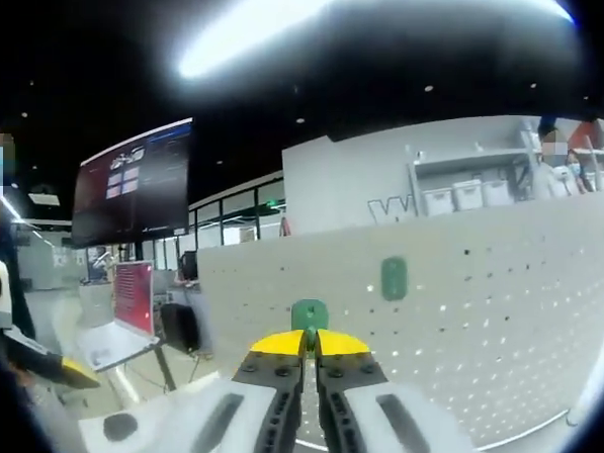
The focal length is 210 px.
Is distance camera to point <157, 367> smaller than 300 cm? (yes/no)
yes

depth of the green hook assembly at <310, 313>
Maybe 13.5 cm.

Tell me the distance between the camera and point <271, 228>.
I'd estimate 407.6 cm.

Determine whether point <320, 175> is positioned at a distance of less than 720 cm from the camera. (yes/no)
yes

